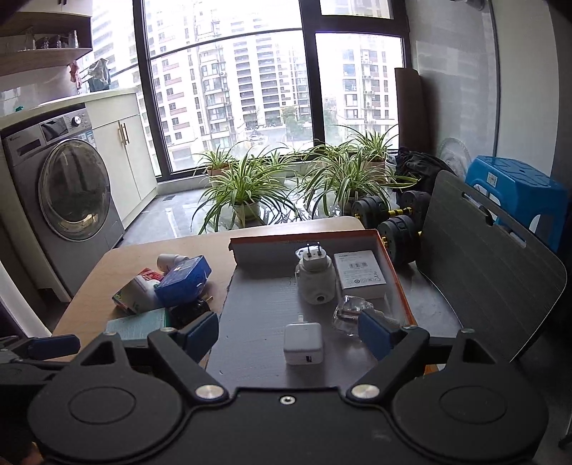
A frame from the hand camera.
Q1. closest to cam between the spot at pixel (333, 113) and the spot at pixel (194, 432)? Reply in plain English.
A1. Of the spot at pixel (333, 113) and the spot at pixel (194, 432), the one in front from the camera's view is the spot at pixel (194, 432).

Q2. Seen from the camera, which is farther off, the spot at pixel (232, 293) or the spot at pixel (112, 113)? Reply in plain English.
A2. For the spot at pixel (232, 293) versus the spot at pixel (112, 113), the deeper object is the spot at pixel (112, 113).

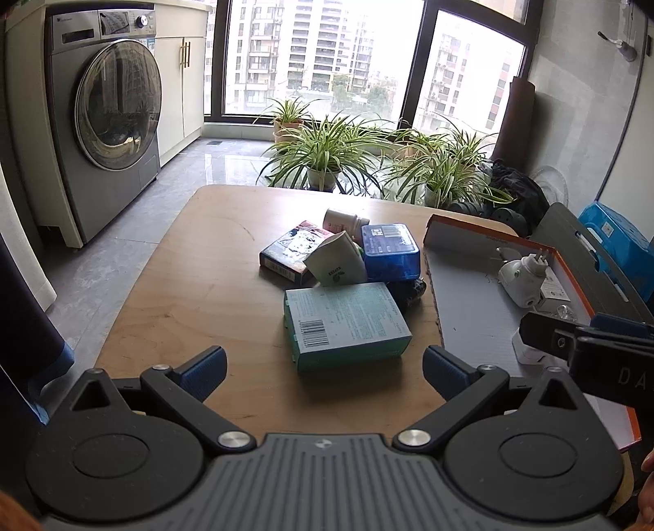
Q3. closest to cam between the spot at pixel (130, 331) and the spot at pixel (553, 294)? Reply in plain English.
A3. Of the spot at pixel (130, 331) and the spot at pixel (553, 294), the one in front from the camera's view is the spot at pixel (130, 331).

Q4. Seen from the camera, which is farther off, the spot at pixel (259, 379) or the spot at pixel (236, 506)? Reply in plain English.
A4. For the spot at pixel (259, 379) versus the spot at pixel (236, 506), the deeper object is the spot at pixel (259, 379).

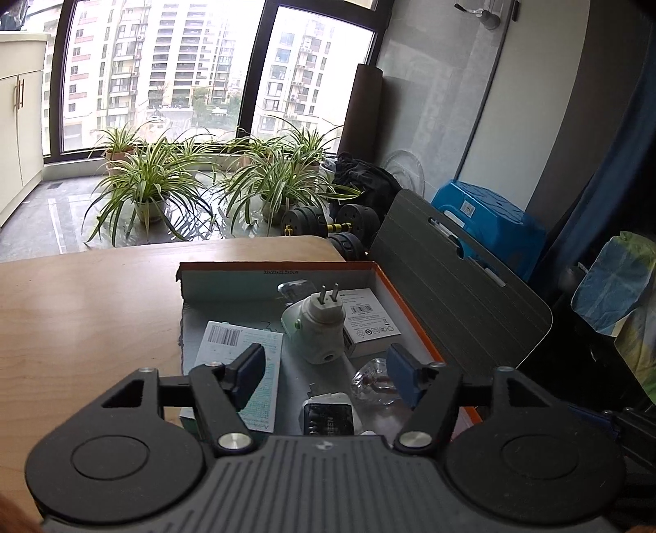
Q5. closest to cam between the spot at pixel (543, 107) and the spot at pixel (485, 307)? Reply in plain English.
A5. Of the spot at pixel (543, 107) and the spot at pixel (485, 307), the one in front from the camera's view is the spot at pixel (485, 307).

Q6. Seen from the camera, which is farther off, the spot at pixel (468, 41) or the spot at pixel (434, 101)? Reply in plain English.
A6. For the spot at pixel (468, 41) versus the spot at pixel (434, 101), the deeper object is the spot at pixel (434, 101).

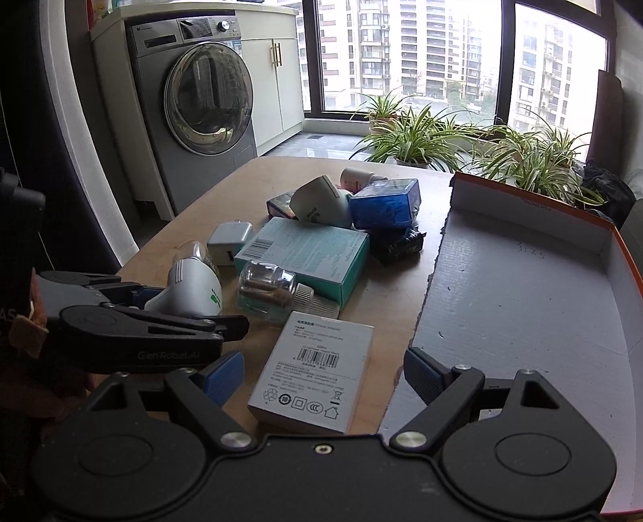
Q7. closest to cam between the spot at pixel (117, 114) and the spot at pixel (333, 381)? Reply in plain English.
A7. Of the spot at pixel (117, 114) and the spot at pixel (333, 381), the one in front from the camera's view is the spot at pixel (333, 381).

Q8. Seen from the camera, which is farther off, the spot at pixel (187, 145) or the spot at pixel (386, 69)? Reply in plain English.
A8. For the spot at pixel (187, 145) versus the spot at pixel (386, 69), the deeper object is the spot at pixel (386, 69).

